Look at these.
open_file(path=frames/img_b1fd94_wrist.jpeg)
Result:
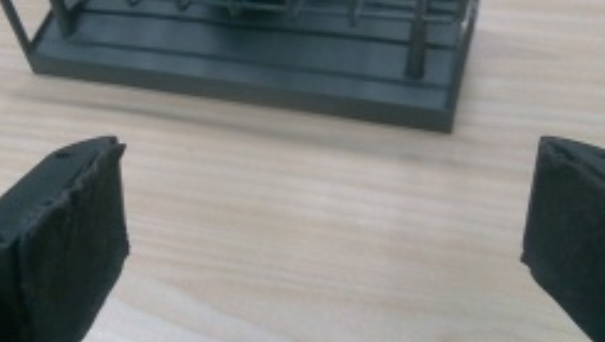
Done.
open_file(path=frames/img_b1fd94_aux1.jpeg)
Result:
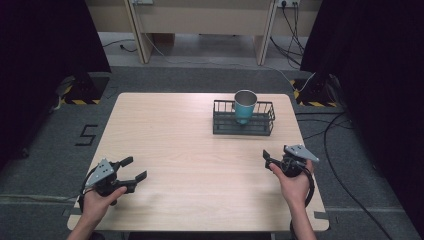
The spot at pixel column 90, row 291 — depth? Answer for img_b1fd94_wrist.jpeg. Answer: about 8.3 cm
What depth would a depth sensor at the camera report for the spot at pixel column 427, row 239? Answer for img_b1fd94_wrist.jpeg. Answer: about 20.6 cm
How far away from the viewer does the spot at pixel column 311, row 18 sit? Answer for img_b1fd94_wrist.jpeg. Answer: about 26.7 cm
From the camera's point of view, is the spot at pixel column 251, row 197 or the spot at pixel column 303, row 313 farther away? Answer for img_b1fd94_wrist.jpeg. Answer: the spot at pixel column 251, row 197
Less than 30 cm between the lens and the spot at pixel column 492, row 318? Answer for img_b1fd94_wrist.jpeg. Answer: yes
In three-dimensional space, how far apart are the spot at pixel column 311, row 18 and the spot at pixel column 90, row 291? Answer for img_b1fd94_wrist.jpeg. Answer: about 21.0 cm
